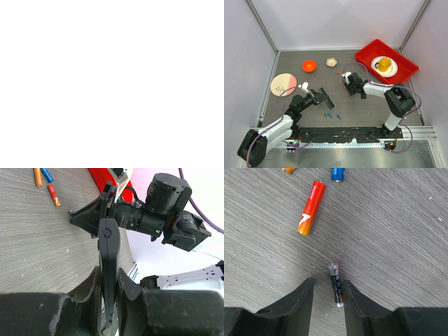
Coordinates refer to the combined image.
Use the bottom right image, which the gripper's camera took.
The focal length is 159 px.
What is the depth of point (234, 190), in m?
0.12
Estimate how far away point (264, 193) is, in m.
0.13
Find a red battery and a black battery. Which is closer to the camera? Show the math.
Red battery: at (311, 208), depth ~ 12.4 cm
Black battery: at (336, 287), depth ~ 14.9 cm
Compare the depths: 12.4 < 14.9
Closer to the camera: red battery
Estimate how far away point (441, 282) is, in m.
0.16
